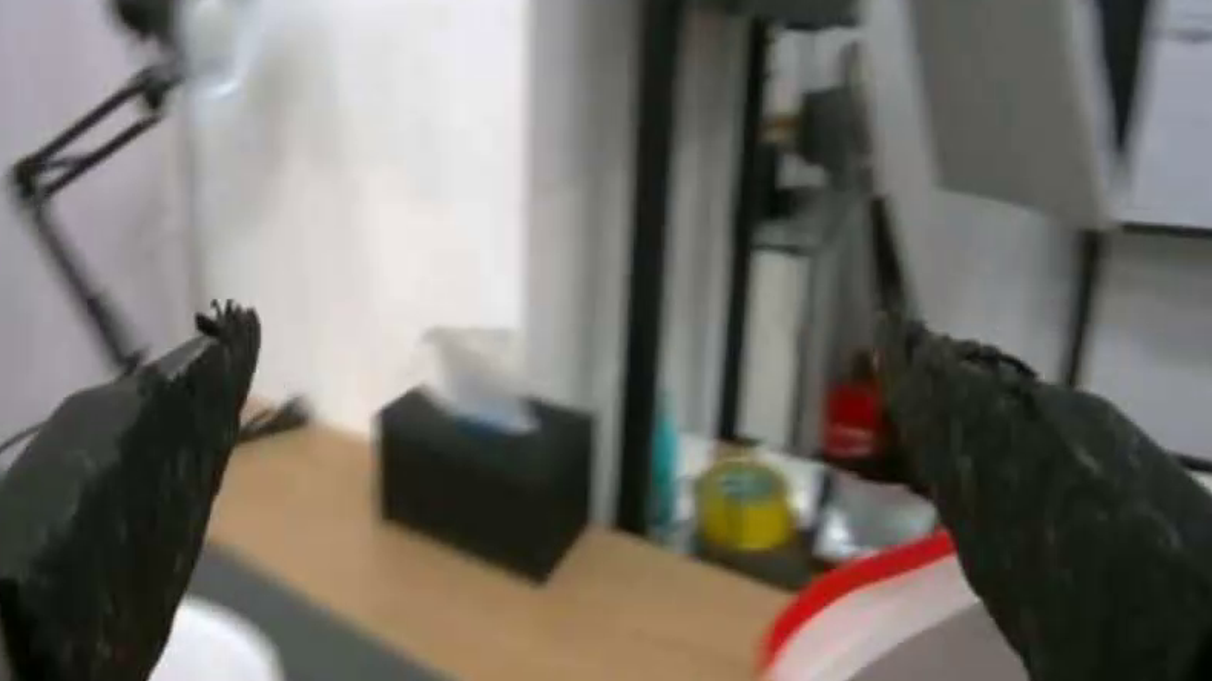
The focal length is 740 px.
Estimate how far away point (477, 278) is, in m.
0.83
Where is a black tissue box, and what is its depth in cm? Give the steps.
Pixel: (507, 499)
Opposite edges: (380, 476), (589, 495)
Span in pixels = √((589 − 380)² + (495 − 476)²) = 210 px
Physical span ≈ 21.8 cm
Depth = focal length × physical span ÷ span in pixels = 740 × 21.8 ÷ 210 = 76.8 cm
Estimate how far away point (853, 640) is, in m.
0.19
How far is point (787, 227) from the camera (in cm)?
182.6
